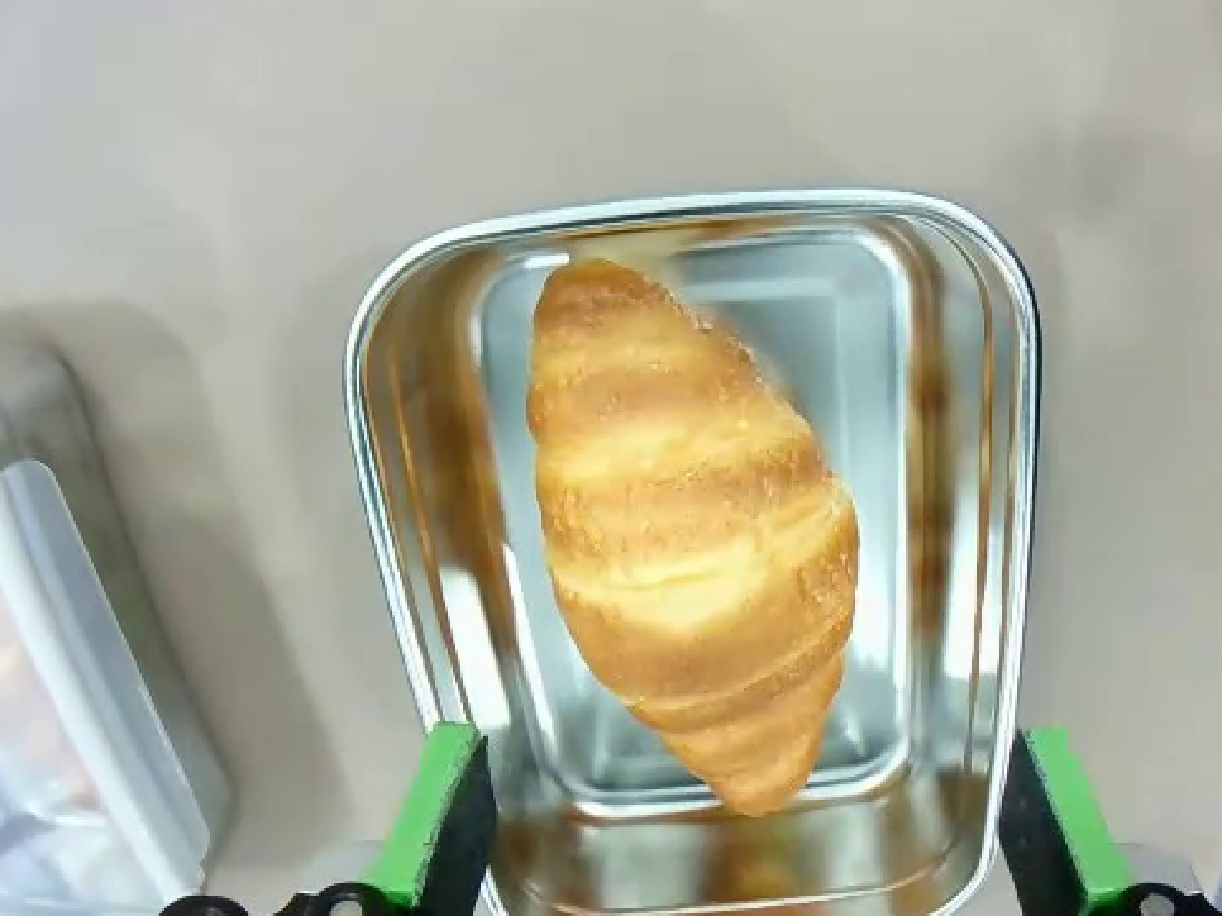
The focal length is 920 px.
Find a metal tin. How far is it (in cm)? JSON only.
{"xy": [947, 598], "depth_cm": 22.0}
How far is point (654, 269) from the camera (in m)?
0.206
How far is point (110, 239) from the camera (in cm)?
19.0
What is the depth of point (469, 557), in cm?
20.6
